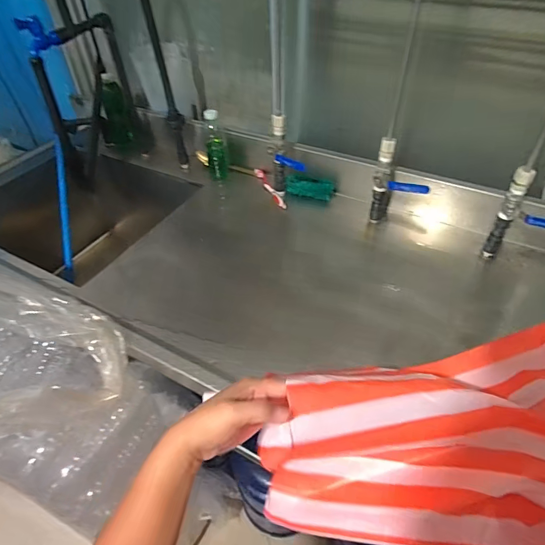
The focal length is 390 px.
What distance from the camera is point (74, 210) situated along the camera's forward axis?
1.349 metres

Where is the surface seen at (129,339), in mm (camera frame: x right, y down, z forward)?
(-255, 119, 703)

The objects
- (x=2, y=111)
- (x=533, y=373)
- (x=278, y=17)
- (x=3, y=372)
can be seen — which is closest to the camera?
(x=533, y=373)

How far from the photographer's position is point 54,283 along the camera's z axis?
82.6 cm

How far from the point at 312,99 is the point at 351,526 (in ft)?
3.034

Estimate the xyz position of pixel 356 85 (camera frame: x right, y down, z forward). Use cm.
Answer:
(20.6, -46.0, 96.2)

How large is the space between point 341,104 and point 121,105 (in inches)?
26.49

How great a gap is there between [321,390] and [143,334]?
1.417 ft

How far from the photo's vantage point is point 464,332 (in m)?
0.899

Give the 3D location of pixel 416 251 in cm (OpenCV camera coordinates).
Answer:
(35.0, -5.2, 95.2)

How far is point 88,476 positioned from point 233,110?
3.245 feet

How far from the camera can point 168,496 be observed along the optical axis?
354mm

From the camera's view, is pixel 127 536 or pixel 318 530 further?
pixel 318 530

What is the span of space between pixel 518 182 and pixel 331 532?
642 mm

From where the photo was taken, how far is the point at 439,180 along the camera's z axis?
35.08 inches

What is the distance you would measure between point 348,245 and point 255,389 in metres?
0.683

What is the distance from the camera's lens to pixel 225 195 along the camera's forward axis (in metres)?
1.129

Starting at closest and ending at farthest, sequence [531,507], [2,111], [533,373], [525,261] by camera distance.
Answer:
1. [531,507]
2. [533,373]
3. [525,261]
4. [2,111]

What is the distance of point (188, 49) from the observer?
1147 mm

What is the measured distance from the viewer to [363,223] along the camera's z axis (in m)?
0.989

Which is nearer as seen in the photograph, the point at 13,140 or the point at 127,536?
the point at 127,536

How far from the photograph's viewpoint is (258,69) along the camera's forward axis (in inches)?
42.04

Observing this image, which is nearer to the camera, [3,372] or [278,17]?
[3,372]
